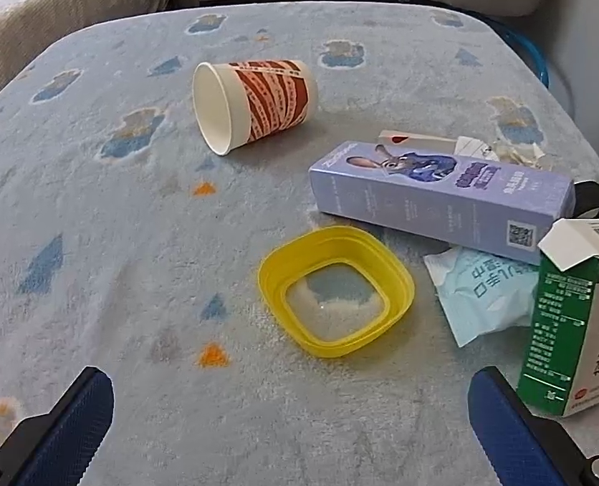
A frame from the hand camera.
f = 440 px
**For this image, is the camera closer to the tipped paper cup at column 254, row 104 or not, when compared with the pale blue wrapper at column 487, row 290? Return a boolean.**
false

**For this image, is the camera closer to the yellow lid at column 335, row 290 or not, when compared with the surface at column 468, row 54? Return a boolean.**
true

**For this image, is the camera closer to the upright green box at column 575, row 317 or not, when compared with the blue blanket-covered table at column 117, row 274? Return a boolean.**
true

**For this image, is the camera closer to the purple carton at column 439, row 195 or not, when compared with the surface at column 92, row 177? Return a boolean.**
true

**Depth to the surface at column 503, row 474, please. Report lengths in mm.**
85 millimeters

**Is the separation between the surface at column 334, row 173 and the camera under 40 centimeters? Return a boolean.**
true

